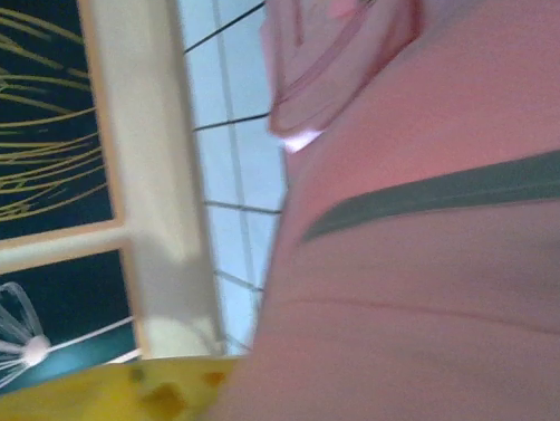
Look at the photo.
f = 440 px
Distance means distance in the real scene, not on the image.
The distance of pixel (436,9) from pixel (169,316) is about 61.0 cm.
Measured in 3D, the distance from pixel (119,353) to pixel (15,353) is 13.8 cm.
Looking through the camera, pixel (15,353) is about 56.4 cm away.
A string stretched from pixel (234,256) to pixel (214,22) would measure 27.9 cm.
From where the picture was taken, pixel (214,22) is about 49.7 cm away.
Of pixel (436,9) and pixel (169,316), the shallower in depth is pixel (436,9).
In this image, the depth of pixel (119,353) is roughly 64.1 cm.
